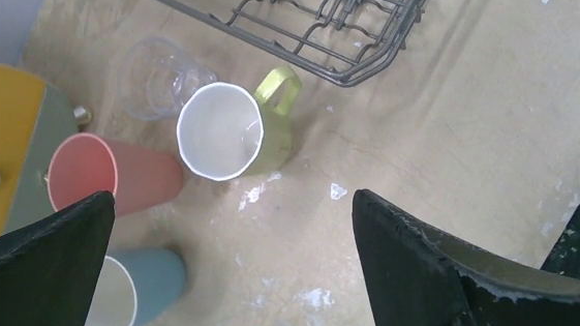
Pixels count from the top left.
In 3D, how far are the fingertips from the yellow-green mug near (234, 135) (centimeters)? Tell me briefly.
The gap from the gripper tips to the yellow-green mug near (234, 135) is around 29.9 cm.
